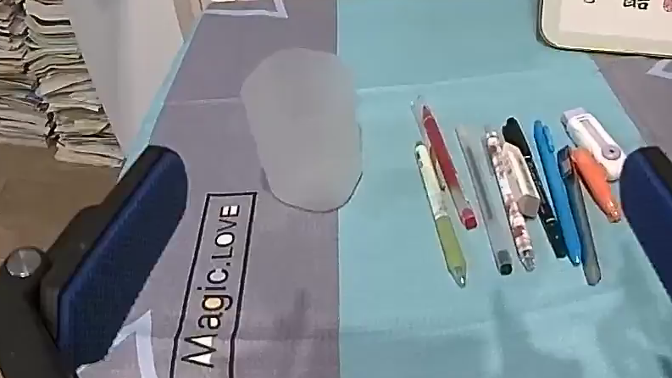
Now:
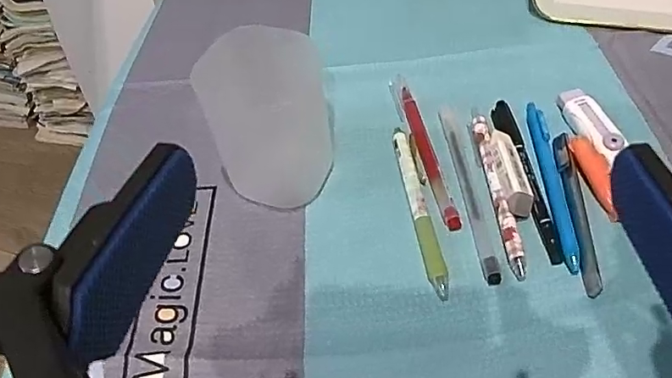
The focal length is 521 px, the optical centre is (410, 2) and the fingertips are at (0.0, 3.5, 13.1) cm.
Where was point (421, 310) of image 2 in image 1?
[441, 296]
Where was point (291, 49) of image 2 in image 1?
[326, 71]
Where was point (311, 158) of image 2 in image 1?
[343, 167]
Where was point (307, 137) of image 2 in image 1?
[339, 149]
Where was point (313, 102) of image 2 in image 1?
[345, 118]
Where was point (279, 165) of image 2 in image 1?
[314, 173]
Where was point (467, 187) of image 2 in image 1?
[481, 192]
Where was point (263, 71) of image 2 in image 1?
[301, 90]
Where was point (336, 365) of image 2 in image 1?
[367, 344]
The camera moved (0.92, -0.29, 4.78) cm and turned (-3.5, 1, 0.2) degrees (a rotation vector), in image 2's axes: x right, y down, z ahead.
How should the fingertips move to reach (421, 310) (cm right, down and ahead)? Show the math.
Match in image 1: (441, 296)
Lens distortion: noticeable, but triangulation still works here
With the camera's turn undone = (441, 296) rotated by (3.5, -1, -0.2) degrees = (432, 255)
Parallax in y = 255 − 310 = -55 px
Pixels from centre = 255 − 2 = 253 px
Depth = (focal length × move down − pixels from centre × move ahead) / parallax = (521 × (-0.29) − 253 × 4.78) / (-55) = (-151.09 − 1209.34) / (-55) = -1360.43 / (-55) = 24.7 cm
Right of the camera ≈ 0.6 cm
Down from the camera ≈ 16.7 cm
From the fingertips = (right, down, depth) − fingertips = (0.6, 16.7, 24.7) − (0.0, 3.5, 13.1) = (0.6, 13.2, 11.6) cm
Would closing now pinch that exact spot? no
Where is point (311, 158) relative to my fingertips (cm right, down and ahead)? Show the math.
Match in image 1: (343, 167)
Lens distortion: small
With the camera's turn undone = (343, 167) rotated by (3.5, -1, -0.2) degrees = (335, 133)
Parallax in y = 133 − 158 = -25 px
Pixels from centre = 133 − 2 = 131 px
Depth = (focal length × move down − pixels from centre × move ahead) / parallax = (521 × (-0.29) − 131 × 4.78) / (-25) = (-151.09 − 626.18) / (-25) = -777.27 / (-25) = 31.1 cm
Right of the camera ≈ -6.2 cm
Down from the camera ≈ 9.8 cm
From the fingertips = (right, down, depth) − fingertips = (-6.2, 9.8, 31.1) − (0.0, 3.5, 13.1) = (-6.2, 6.3, 18.0) cm
Would closing now pinch that exact spot? no
